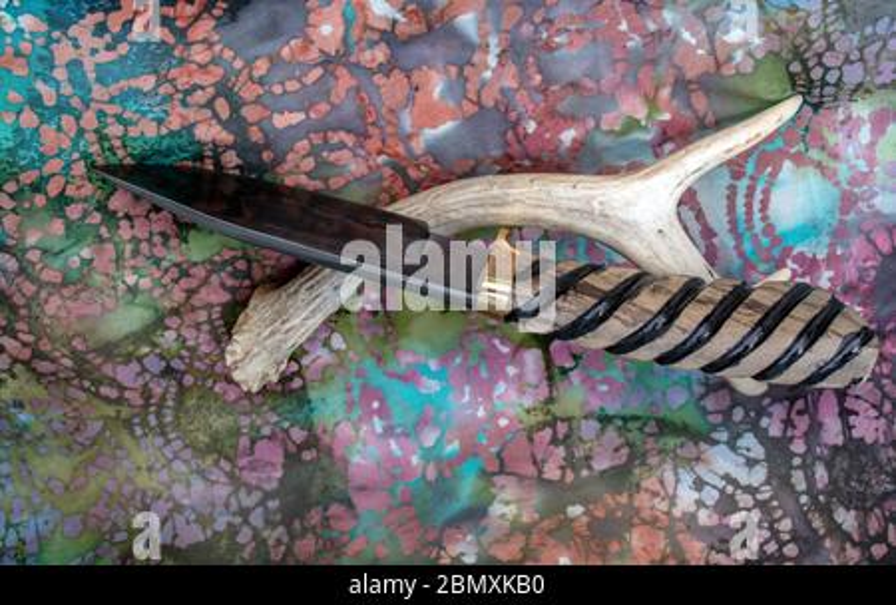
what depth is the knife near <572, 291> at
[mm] 485 mm
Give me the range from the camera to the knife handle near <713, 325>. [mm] 476 mm
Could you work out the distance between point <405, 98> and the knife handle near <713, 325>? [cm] 13.7 cm
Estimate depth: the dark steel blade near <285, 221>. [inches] 19.5 in
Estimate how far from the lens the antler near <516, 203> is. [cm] 51.1 cm
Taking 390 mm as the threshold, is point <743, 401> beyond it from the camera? yes
